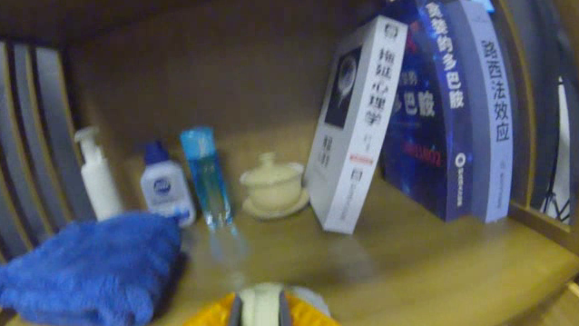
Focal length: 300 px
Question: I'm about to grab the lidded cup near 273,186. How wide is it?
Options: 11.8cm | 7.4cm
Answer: 7.4cm

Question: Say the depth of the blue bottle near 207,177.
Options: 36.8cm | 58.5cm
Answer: 36.8cm

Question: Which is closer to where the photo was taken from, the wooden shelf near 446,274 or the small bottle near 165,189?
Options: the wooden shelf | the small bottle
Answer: the wooden shelf

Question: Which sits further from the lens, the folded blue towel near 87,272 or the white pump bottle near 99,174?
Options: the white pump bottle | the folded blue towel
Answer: the white pump bottle

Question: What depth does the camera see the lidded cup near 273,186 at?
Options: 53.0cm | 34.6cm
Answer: 34.6cm

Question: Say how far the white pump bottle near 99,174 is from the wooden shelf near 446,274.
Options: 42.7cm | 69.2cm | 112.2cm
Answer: 42.7cm

